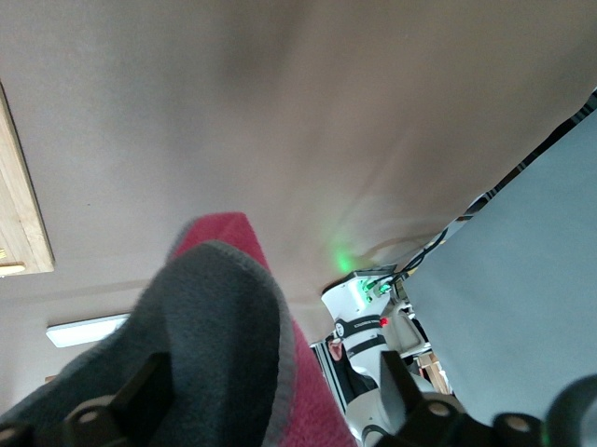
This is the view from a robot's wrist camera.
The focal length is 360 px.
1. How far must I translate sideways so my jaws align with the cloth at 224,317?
left by 22 millimeters
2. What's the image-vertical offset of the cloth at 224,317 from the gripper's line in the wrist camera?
up by 20 millimeters
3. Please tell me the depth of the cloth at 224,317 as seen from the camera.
157 millimeters
